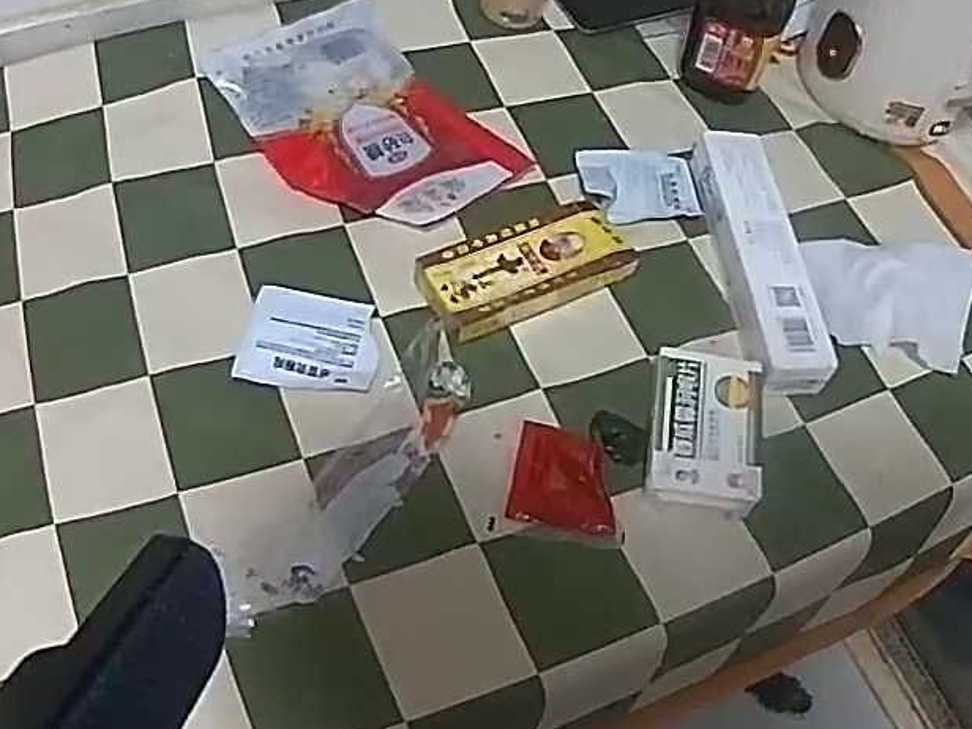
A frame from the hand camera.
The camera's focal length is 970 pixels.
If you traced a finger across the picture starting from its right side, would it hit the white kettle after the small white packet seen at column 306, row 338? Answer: no
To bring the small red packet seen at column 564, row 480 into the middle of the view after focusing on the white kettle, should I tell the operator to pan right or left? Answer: left
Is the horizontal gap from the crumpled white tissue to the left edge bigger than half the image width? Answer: yes
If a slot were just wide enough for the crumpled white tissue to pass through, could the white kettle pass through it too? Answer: no
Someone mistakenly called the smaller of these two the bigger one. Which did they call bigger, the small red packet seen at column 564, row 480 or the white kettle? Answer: the small red packet
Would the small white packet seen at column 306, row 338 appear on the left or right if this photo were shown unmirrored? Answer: left
